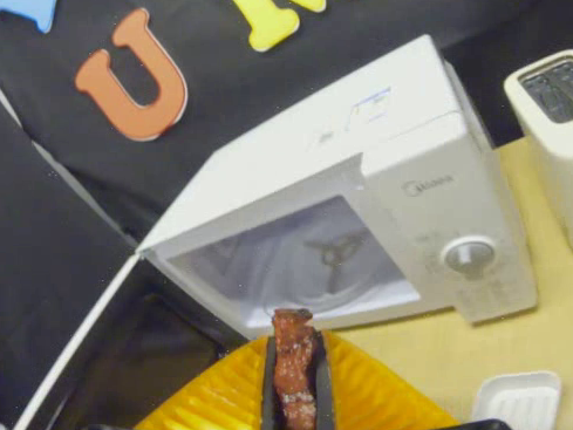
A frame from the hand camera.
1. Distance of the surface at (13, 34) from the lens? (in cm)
76.8 cm or so.
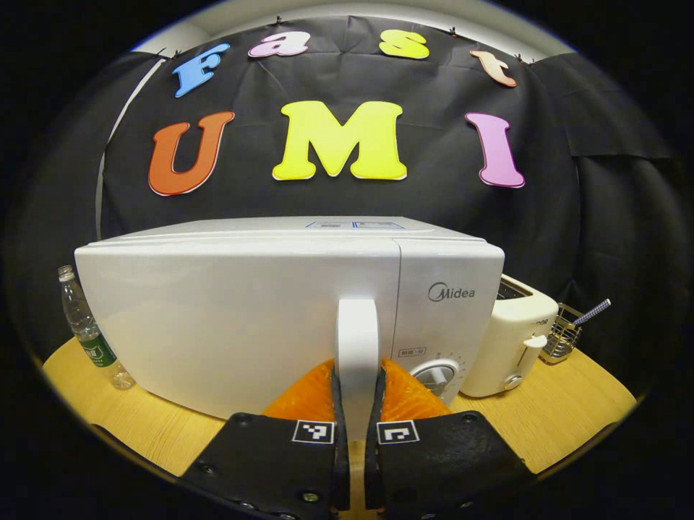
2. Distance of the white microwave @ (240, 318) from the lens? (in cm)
12.5 cm or so.
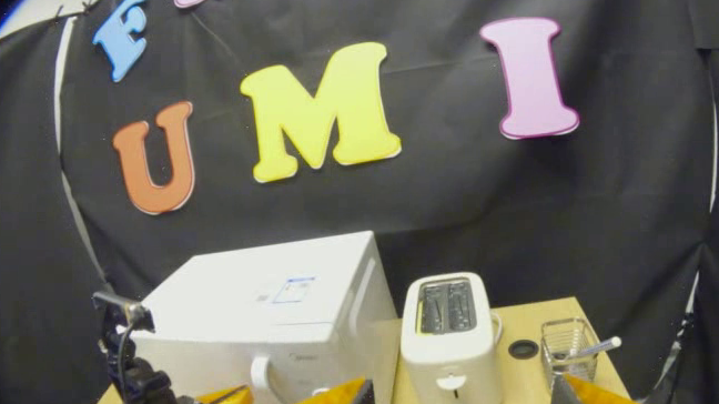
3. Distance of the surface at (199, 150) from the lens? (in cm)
86.9 cm or so.
